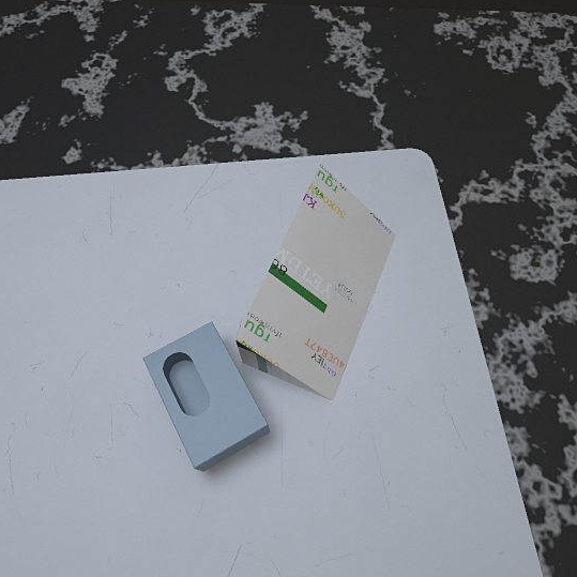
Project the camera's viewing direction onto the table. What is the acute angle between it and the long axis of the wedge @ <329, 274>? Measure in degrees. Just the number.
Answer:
22
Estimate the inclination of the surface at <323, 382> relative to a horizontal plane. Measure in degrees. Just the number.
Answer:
40
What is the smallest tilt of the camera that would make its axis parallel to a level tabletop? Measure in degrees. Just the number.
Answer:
67
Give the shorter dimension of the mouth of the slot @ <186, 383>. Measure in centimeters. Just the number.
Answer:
1.9
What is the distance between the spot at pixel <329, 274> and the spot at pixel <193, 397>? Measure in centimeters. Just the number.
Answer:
12.0
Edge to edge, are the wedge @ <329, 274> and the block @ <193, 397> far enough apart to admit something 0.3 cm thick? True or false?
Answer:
true
